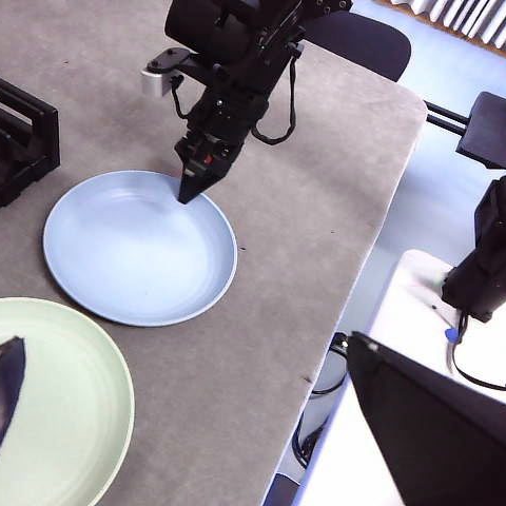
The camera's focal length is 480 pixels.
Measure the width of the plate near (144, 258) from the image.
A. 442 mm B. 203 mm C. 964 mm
B
